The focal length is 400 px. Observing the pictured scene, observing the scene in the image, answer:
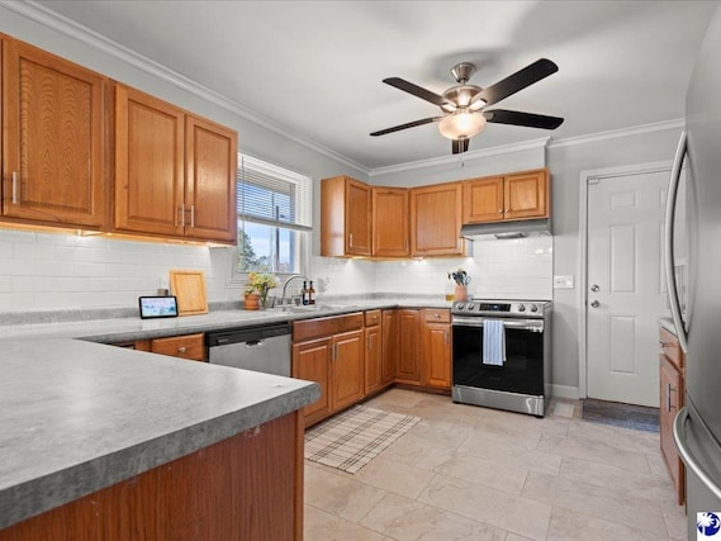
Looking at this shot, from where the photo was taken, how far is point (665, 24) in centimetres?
218

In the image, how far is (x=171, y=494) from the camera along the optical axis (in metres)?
0.59

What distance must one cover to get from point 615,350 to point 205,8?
4234 millimetres

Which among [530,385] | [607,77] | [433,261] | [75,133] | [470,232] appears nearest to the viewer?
[75,133]

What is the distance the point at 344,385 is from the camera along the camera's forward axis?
345 cm

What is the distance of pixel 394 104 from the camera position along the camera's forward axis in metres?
3.22

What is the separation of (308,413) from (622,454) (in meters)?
2.21

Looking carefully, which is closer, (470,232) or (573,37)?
(573,37)

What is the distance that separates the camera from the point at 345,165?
4738 millimetres

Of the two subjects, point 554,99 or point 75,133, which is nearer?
point 75,133

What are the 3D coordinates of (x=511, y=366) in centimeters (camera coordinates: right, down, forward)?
(135, 86, 348)

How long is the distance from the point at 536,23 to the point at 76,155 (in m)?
2.58

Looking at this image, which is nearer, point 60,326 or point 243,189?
point 60,326

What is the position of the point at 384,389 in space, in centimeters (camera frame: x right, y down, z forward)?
(26, 126, 417)

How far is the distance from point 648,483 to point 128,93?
3.73 metres

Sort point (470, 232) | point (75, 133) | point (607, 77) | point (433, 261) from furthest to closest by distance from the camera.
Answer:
point (433, 261)
point (470, 232)
point (607, 77)
point (75, 133)

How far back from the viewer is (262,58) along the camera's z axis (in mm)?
2626

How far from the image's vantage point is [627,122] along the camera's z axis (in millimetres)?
3538

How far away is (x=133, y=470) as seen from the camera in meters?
0.52

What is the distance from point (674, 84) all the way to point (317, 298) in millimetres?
3514

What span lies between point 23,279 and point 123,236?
52 cm

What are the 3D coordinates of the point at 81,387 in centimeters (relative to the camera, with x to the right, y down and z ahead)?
(-58, 24, 84)

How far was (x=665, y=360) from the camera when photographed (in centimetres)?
225
